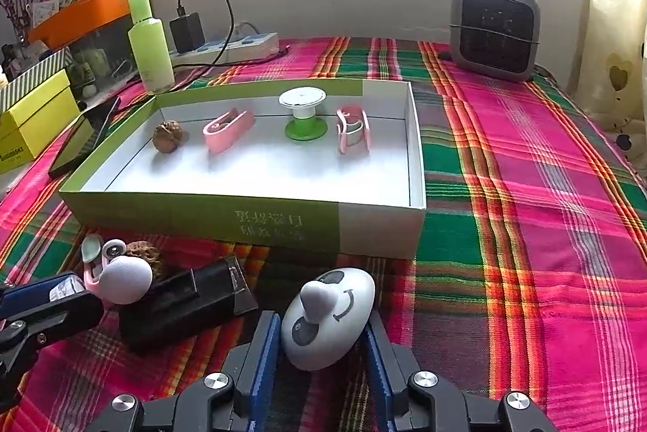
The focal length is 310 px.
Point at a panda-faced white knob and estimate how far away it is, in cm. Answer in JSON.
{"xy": [317, 296], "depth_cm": 10.7}
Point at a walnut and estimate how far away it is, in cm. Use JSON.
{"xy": [167, 136], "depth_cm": 22.7}
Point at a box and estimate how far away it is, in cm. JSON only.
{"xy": [379, 193], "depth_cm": 18.4}
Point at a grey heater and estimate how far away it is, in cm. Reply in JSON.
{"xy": [495, 19], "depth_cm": 25.9}
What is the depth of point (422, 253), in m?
0.154
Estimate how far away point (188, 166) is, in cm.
22.4
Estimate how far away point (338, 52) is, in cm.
39.0
